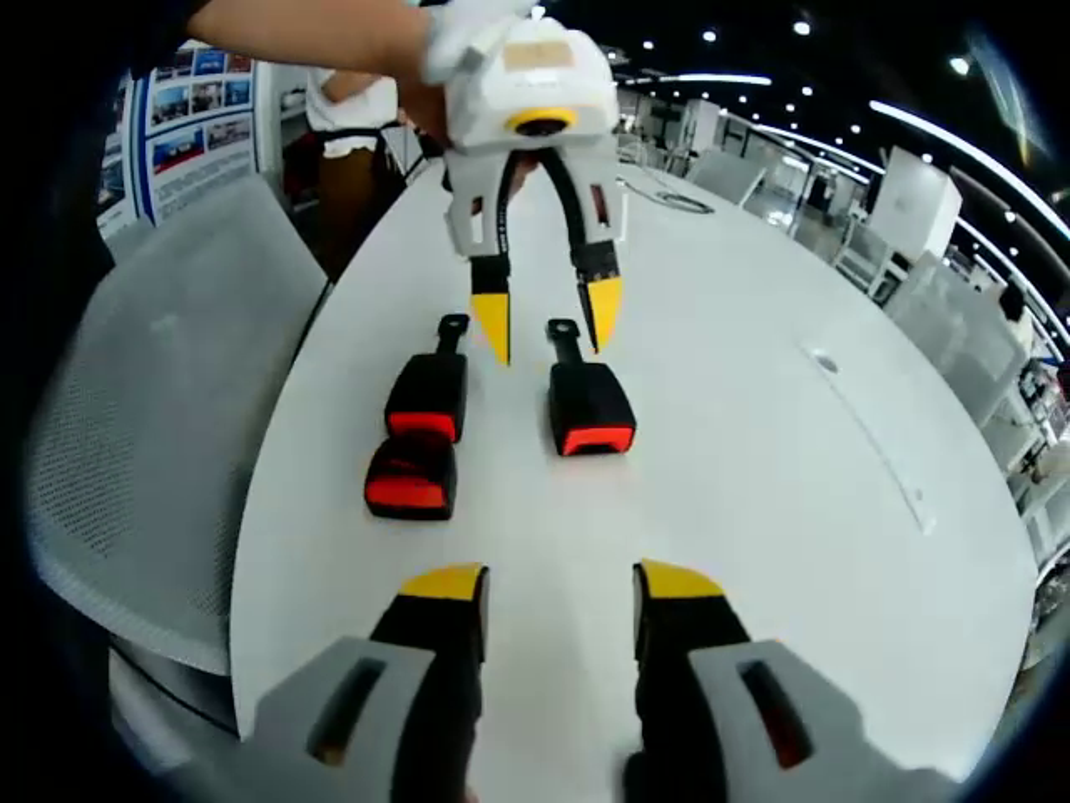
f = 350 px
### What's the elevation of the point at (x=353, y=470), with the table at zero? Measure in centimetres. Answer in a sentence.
Its height is 0.0 cm.

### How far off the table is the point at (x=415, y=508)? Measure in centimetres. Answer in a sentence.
Its height is 1.6 cm.

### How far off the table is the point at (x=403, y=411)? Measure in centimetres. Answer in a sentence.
It's 2.9 cm up.

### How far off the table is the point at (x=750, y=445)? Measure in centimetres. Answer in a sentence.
It's 0.0 cm up.

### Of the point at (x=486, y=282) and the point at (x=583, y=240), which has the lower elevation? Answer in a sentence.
It's the point at (x=486, y=282).

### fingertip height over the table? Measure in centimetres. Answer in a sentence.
The drop is 5.4 cm.

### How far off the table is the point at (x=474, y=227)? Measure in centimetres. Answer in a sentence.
It's 12.4 cm up.

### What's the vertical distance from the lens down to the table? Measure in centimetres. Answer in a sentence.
It's 18.8 cm up.

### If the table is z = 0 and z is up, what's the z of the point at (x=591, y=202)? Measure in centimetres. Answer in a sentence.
It's 14.2 cm up.

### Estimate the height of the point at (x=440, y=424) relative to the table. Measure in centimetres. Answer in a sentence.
Its height is 2.2 cm.

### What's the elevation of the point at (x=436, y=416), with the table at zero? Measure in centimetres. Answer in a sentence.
Its height is 2.7 cm.

